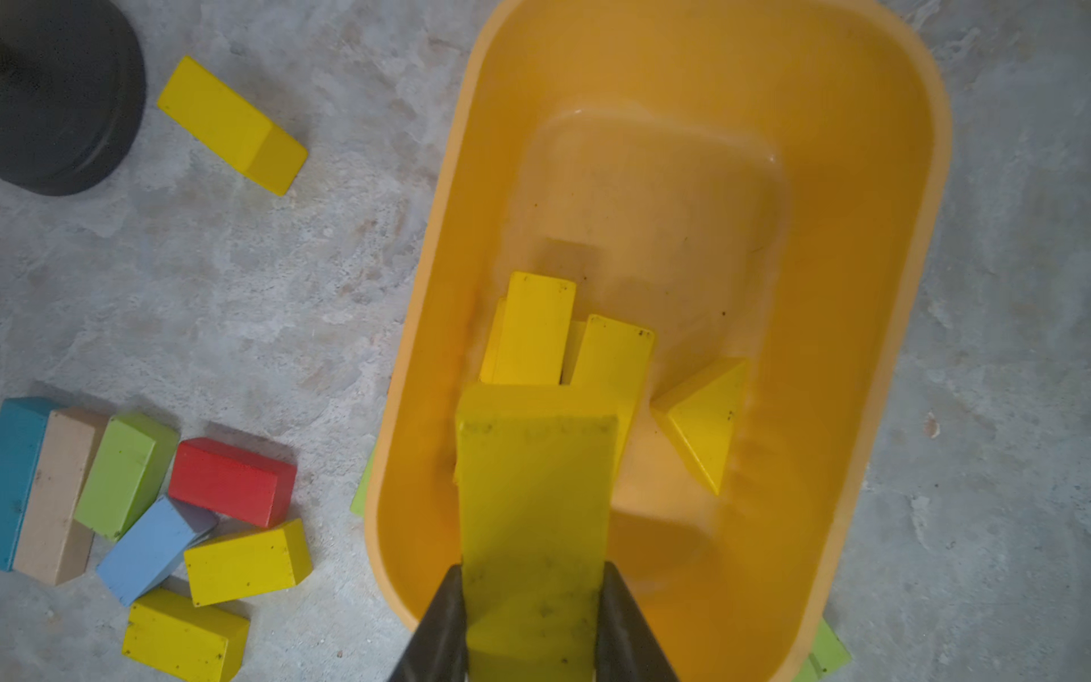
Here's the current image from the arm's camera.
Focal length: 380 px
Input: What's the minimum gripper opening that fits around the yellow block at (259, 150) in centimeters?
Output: 2.9 cm
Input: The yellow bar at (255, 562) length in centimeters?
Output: 6.4 cm
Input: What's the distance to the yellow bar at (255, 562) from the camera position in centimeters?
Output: 20.4 cm
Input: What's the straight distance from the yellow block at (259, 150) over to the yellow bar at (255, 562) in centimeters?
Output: 19.8 cm
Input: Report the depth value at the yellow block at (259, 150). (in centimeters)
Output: 19.0 cm
